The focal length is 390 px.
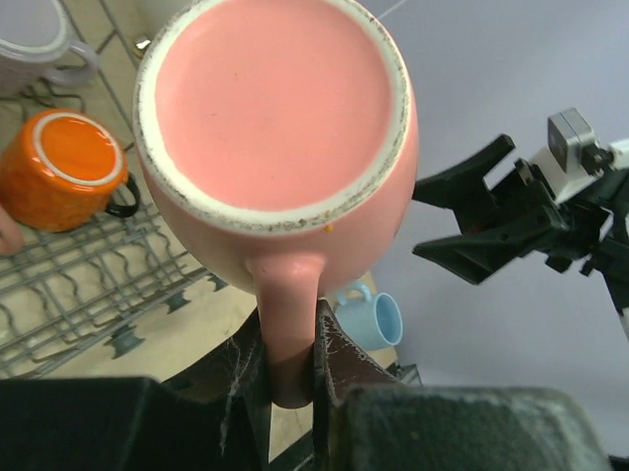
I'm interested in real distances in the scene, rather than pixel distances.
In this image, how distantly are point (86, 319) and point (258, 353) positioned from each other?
35.6 centimetres

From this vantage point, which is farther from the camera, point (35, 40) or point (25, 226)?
point (25, 226)

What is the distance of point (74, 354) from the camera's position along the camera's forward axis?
1.020ft

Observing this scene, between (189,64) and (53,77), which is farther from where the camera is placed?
(53,77)

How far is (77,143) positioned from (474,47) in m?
0.703

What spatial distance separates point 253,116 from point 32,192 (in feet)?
1.084

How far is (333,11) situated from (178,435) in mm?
84

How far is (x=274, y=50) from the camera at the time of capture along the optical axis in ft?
0.272

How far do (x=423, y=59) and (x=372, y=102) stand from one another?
81.7 centimetres

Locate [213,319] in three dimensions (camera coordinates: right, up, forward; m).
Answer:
(-0.130, -0.108, 0.505)

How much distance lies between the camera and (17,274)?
0.355m

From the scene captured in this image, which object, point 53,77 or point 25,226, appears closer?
point 25,226

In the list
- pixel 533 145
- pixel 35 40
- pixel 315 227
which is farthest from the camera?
pixel 533 145

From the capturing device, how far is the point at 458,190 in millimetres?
429

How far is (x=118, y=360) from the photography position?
40.0 cm

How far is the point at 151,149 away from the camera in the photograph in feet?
0.254

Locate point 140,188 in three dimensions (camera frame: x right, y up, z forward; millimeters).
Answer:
(-212, 58, 481)

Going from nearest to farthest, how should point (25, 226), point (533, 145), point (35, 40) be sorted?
1. point (35, 40)
2. point (25, 226)
3. point (533, 145)

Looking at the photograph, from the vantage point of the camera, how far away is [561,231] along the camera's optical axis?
1.097ft

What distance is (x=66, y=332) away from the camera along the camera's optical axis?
1.185 ft

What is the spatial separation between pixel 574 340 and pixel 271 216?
2.528 ft

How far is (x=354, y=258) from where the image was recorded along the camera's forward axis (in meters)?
0.093

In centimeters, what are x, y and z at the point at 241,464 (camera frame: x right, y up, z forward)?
(-1.1, -3.6, 6.1)
